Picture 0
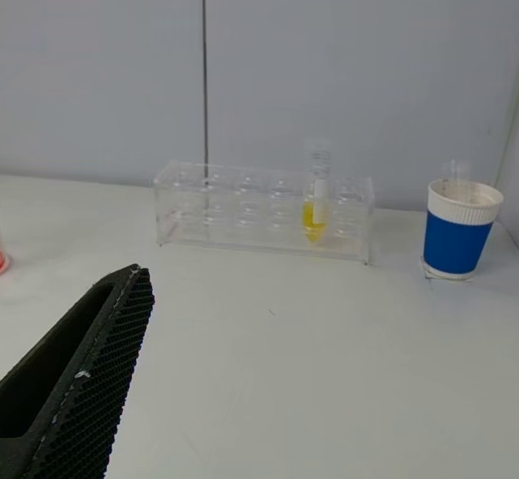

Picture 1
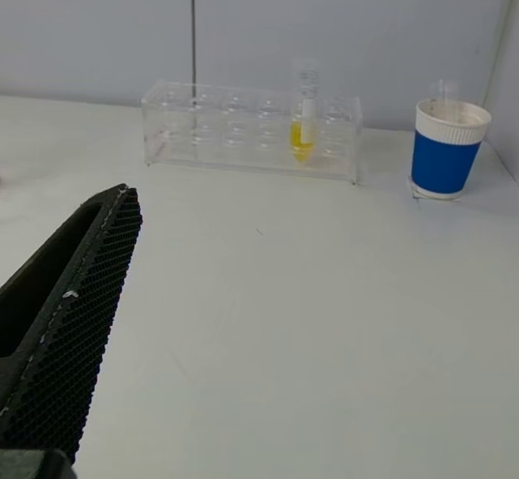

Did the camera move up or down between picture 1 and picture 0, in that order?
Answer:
up
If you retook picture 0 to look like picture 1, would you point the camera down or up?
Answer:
down
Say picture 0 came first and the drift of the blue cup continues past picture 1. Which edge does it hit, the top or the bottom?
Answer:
the top
